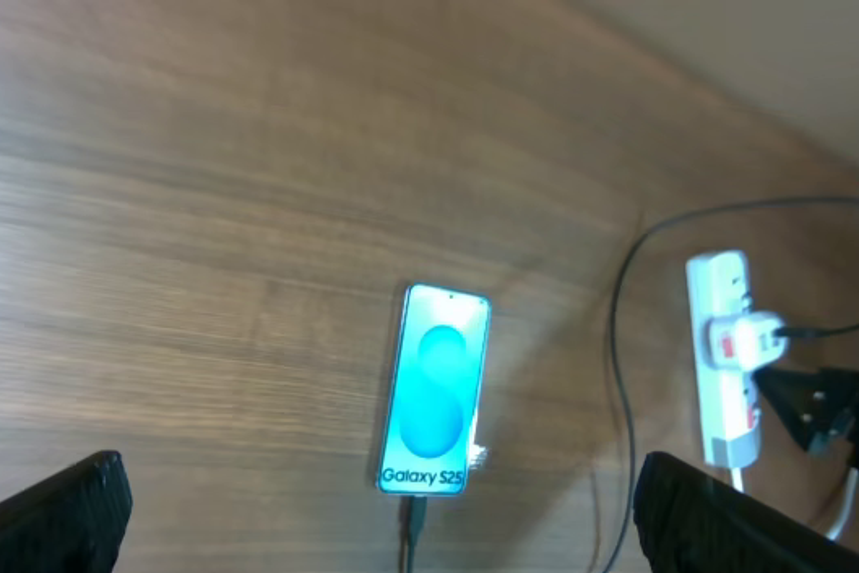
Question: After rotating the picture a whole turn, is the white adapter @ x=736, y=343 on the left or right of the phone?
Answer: right

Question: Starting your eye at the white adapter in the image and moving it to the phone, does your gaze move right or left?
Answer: left

